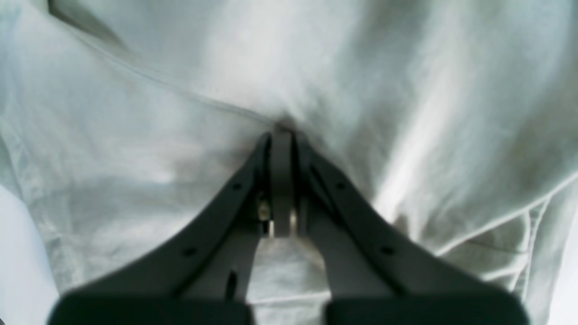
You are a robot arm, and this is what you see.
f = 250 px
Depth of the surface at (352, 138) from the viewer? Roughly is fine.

112 millimeters

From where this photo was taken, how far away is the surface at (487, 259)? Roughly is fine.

125 millimeters

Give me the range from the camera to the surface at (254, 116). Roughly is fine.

116 millimeters

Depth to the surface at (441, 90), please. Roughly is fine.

106 millimeters

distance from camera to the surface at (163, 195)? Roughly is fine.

126 millimeters

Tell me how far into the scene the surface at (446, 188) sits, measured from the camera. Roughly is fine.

117 millimeters

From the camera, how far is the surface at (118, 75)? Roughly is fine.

112 millimeters

